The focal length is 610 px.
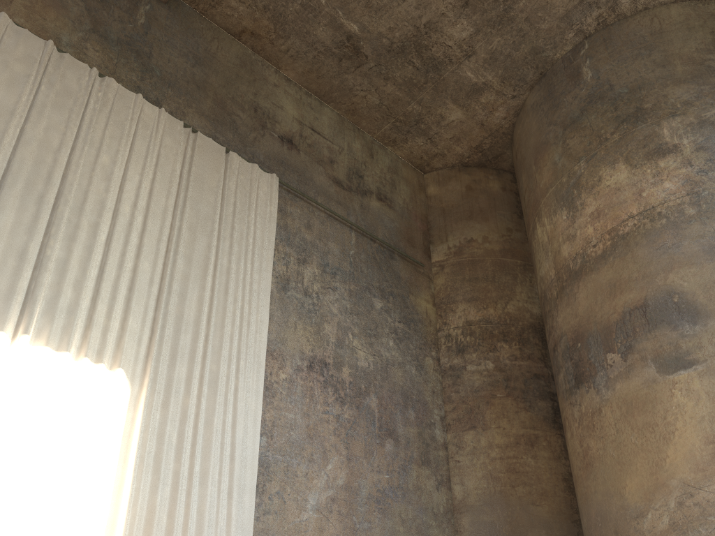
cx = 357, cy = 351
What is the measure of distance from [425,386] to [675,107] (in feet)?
19.5

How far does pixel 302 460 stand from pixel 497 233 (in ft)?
23.0

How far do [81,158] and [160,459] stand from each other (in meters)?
3.87

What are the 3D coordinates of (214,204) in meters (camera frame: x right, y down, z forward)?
(-2.08, -2.12, 8.91)

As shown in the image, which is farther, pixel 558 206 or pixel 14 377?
pixel 558 206

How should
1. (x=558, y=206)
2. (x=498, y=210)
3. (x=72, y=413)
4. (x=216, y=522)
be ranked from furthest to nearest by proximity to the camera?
(x=498, y=210) > (x=558, y=206) > (x=216, y=522) > (x=72, y=413)

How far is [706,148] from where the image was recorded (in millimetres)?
8979

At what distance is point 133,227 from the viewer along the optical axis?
7.75m

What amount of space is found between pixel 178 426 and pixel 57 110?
4277 millimetres

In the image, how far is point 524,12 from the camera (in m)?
10.7

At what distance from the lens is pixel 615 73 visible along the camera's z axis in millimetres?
10383

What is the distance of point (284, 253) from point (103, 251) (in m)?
3.06

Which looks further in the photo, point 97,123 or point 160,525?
point 97,123

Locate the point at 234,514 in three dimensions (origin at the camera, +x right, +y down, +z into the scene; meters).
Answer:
(-1.44, 1.92, 7.21)

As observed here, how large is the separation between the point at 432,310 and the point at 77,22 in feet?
24.5

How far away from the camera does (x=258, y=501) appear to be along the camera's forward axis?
7.71m

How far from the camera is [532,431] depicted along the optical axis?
1069 cm

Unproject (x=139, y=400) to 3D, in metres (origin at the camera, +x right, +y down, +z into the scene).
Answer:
(-2.47, 0.57, 6.96)

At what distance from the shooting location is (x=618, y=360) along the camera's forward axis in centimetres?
862

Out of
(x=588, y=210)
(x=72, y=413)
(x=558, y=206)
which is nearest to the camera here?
(x=72, y=413)

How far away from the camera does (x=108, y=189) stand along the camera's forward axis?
304 inches

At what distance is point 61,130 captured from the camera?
301 inches

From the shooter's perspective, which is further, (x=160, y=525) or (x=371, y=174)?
(x=371, y=174)
